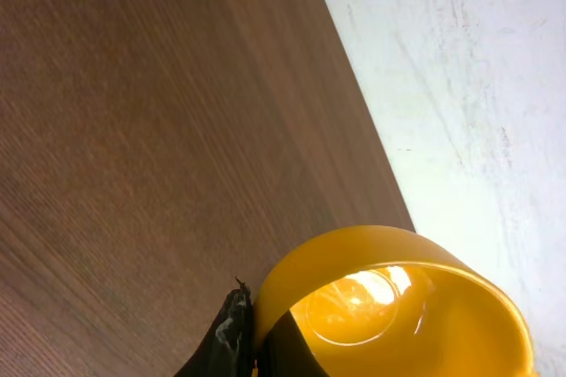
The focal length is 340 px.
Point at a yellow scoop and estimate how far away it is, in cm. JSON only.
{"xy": [400, 314], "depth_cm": 10.4}
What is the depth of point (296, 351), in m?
0.062
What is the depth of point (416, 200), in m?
0.503
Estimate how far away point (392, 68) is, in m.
0.413
